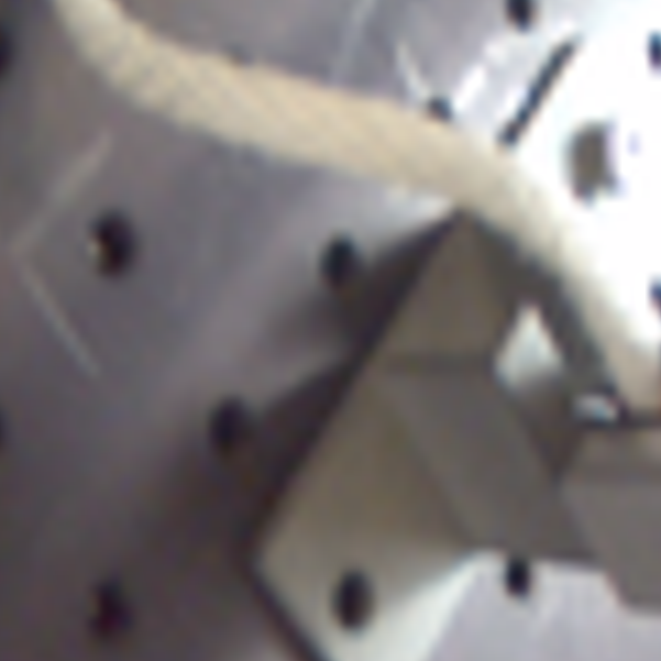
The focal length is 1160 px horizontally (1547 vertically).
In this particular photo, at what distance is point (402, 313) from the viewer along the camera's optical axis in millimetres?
168

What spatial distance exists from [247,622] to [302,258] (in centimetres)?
3.9

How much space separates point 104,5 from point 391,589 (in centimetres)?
7.4

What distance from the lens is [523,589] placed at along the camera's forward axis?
0.615ft

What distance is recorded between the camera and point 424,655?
0.17m

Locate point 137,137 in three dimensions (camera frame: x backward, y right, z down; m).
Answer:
(-0.148, -0.025, -0.019)

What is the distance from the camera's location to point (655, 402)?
0.13 m

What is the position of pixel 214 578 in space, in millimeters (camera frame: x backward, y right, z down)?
(-153, -15, 25)

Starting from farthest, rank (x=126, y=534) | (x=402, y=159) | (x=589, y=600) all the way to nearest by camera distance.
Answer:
(x=589, y=600) → (x=126, y=534) → (x=402, y=159)

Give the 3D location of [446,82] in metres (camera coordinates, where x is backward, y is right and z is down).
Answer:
(-0.178, 0.018, -0.029)

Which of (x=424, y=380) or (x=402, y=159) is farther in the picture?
(x=424, y=380)

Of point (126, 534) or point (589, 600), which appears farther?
point (589, 600)

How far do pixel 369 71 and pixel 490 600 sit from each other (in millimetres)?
65

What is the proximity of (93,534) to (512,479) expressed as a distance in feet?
0.18

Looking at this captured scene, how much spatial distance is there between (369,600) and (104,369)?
1.82 inches

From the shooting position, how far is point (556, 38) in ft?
0.63

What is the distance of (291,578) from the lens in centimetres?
15.5

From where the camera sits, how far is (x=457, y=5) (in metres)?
0.18

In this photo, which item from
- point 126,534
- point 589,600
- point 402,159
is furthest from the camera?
point 589,600

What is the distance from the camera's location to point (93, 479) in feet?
0.47

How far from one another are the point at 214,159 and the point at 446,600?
0.195 ft

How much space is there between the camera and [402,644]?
0.542ft
